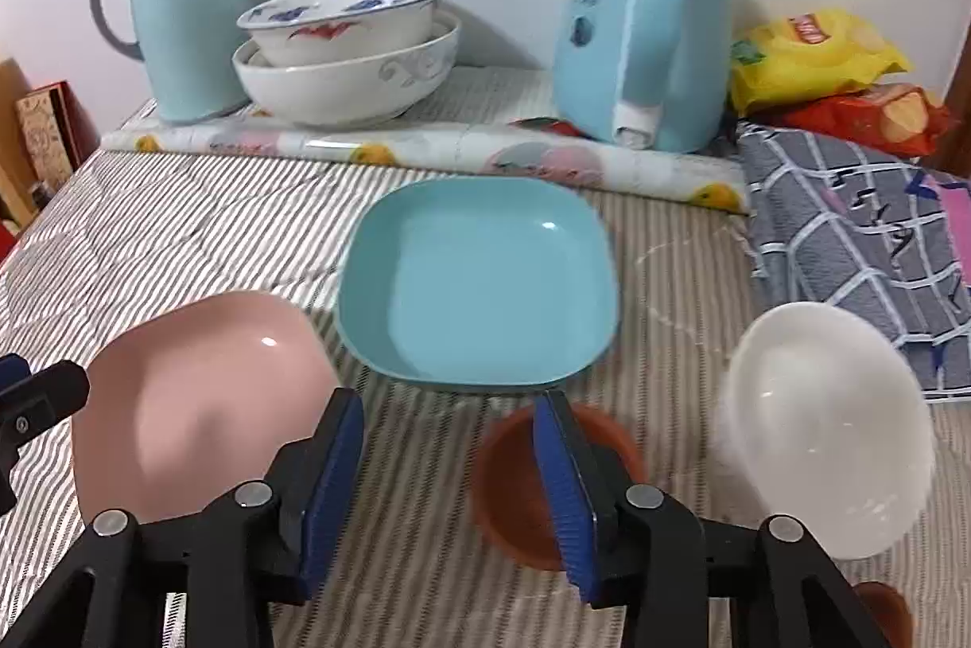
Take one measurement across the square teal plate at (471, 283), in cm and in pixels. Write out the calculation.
Actual span ≈ 14.5 cm
Opposite edges: (341, 280), (616, 287)
Span in the image = √((616 - 341)² + (287 - 280)²) = 275 px
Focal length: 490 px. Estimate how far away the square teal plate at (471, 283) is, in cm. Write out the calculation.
Depth = focal length · actual span / span in the image = 490 · 14.5 / 275 = 25.8 cm
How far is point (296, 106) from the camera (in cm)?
34.2
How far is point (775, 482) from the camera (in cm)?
19.0
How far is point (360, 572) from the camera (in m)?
0.183
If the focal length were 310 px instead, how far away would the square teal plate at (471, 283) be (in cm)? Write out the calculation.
Depth = focal length · actual span / span in the image = 310 · 14.5 / 275 = 16.3 cm
